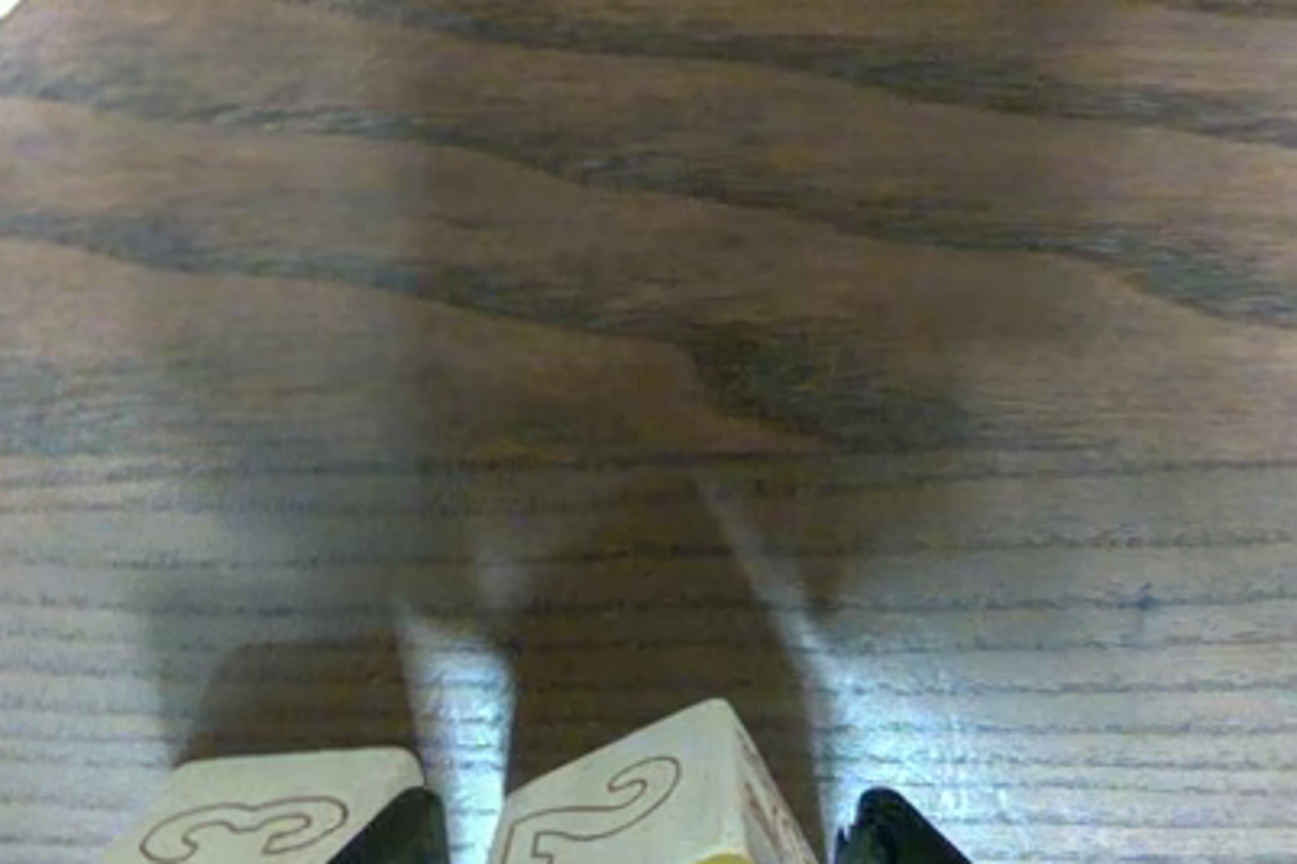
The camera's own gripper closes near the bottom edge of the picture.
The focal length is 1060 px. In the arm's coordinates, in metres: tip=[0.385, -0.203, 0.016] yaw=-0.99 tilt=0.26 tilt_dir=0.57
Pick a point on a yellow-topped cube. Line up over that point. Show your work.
Yellow-topped cube: at (629, 830)
Going straight down, the gripper lands at: (626, 852)
Error right in the image: about 0.001 m
Error up in the image: about 0.001 m
Image right, in the arm's axes = (cos(yaw), sin(yaw)) = (cos(-0.99), sin(-0.99)) = (0.549, -0.836)
Image up, in the arm's axes = (-sin(yaw), cos(yaw)) = (0.836, 0.549)
Move = error right * image right + error up * image up = 0.001 * (0.549, -0.836) + 0.001 * (0.836, 0.549) = (0.001, 0.000) m
Goal = tip + move = (0.385, -0.203) + (0.001, 0.000) = (0.386, -0.203) m
Length of the move = sqrt(0.001^2 + 0.000^2) = 0.001 m
Lined up before moving (within 0.02 m)? 0.001 < 0.02, so yes
